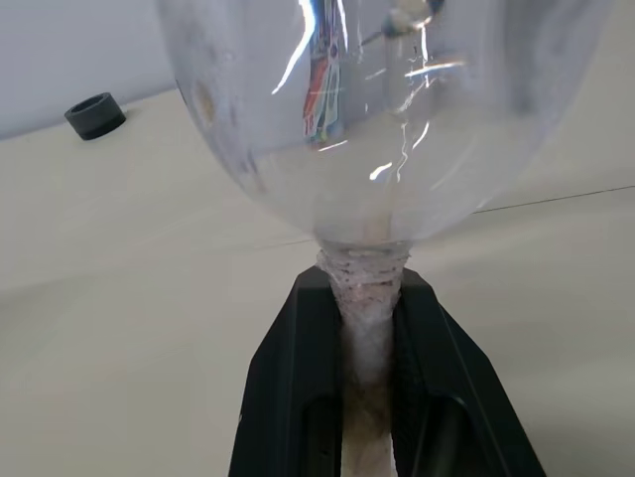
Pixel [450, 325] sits 69 millimetres from the camera.
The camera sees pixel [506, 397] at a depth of 61 millimetres.
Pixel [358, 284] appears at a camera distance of 67 millimetres.
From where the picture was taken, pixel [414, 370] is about 61 millimetres away.
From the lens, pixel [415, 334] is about 66 millimetres away.
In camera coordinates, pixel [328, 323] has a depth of 66 millimetres.
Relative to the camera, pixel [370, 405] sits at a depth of 72 millimetres.
